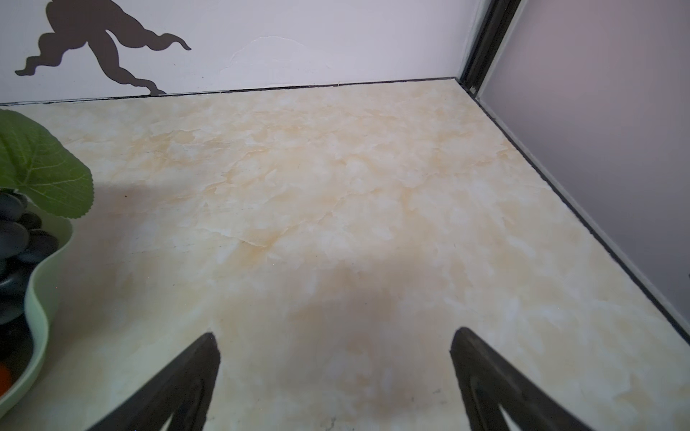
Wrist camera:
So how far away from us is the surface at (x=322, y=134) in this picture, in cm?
32.5 cm.
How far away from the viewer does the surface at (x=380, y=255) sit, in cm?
22.0 cm.
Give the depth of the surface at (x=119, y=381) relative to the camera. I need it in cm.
16.2 cm.
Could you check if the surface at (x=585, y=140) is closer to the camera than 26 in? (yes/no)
Yes.
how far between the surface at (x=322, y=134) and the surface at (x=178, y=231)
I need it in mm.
197 mm.
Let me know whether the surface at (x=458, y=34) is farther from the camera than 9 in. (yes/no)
Yes.
